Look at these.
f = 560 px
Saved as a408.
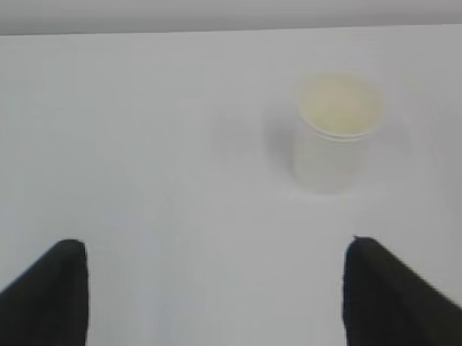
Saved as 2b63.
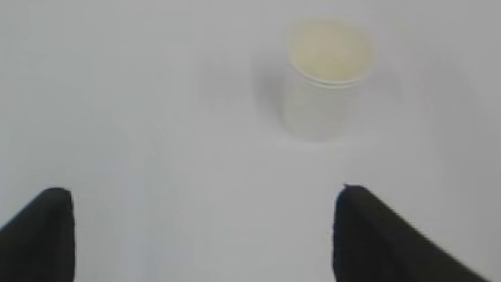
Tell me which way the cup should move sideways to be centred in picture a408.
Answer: left
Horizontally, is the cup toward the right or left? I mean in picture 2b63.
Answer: right
